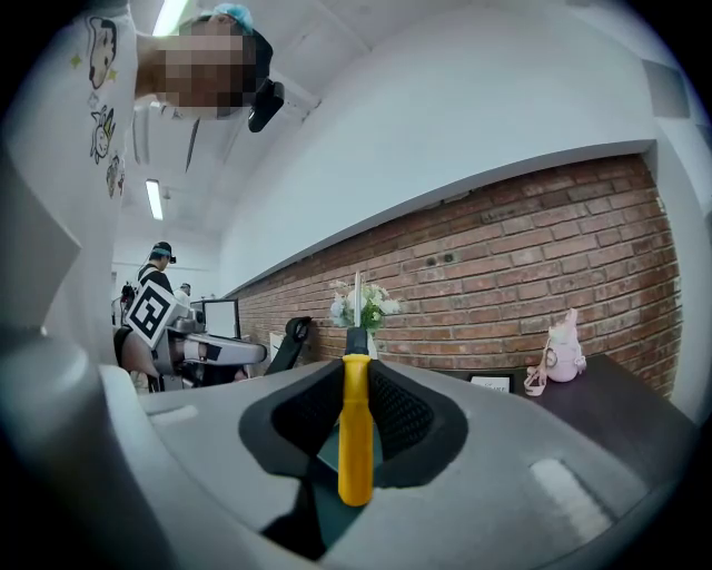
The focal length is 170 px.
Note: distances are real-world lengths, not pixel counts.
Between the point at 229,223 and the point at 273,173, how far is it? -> approx. 2.23 m
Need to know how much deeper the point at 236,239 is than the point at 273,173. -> approx. 0.80 m
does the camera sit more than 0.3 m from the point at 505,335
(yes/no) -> yes
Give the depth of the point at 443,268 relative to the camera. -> approx. 0.62 m
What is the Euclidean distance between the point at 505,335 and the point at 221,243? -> approx. 4.89 m
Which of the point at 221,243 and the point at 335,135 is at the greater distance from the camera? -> the point at 221,243
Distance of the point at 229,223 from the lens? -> approx. 2.89 m
